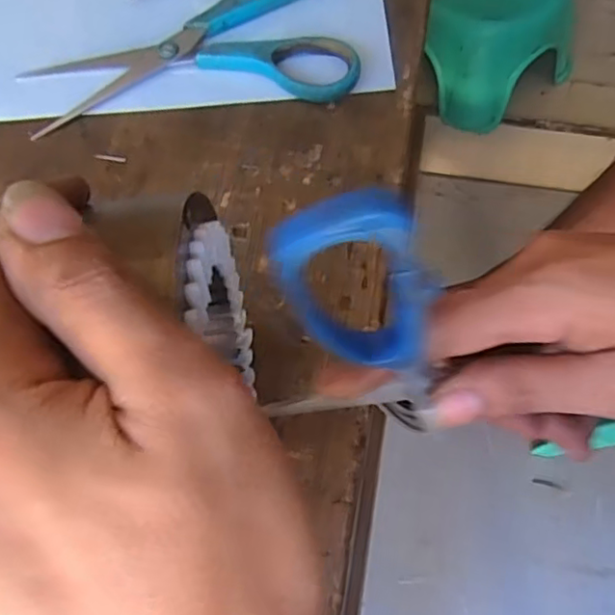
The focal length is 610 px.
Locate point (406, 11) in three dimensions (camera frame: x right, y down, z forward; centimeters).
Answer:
(6.0, -17.9, 35.6)

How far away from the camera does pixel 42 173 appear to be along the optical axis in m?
0.327

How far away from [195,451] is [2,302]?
0.180 ft

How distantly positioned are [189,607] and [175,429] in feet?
0.102

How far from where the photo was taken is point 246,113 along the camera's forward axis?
0.334 m

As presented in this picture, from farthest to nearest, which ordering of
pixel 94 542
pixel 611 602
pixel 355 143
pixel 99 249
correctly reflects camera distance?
pixel 611 602, pixel 355 143, pixel 99 249, pixel 94 542

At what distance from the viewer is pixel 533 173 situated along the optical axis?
1027 mm

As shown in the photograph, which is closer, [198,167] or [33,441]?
[33,441]

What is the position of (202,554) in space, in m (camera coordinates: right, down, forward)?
(-0.018, 0.044, 0.116)

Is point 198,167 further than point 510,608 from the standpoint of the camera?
No

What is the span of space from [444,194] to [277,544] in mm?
1008

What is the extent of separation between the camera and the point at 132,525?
11.4 cm

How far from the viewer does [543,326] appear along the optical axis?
0.660ft

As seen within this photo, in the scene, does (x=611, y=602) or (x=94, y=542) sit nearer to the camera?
(x=94, y=542)

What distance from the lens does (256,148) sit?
32.2 cm

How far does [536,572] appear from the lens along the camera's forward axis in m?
0.799

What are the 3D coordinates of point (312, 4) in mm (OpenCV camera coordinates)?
(4, -181, 356)

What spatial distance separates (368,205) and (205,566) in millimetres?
80

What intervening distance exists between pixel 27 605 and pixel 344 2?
0.345m

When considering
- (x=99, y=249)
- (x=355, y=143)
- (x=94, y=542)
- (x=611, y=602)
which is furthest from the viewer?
(x=611, y=602)

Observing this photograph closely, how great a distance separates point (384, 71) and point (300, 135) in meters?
0.061

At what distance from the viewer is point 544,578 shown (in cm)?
79.6

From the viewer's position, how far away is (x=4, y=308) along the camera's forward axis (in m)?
0.135
